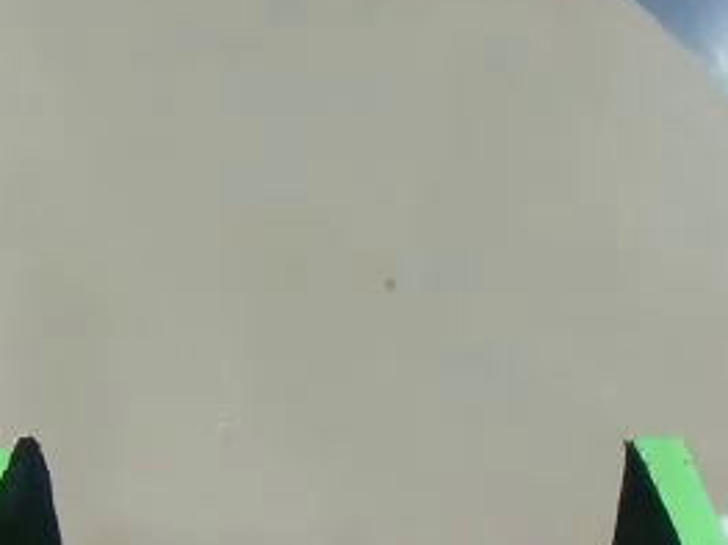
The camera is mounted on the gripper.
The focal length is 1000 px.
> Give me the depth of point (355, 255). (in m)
0.513
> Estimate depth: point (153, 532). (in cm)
45.1
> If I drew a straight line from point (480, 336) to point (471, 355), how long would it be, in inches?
0.4
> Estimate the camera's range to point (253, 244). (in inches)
19.9
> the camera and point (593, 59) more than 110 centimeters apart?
no
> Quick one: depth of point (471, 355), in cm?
50.7
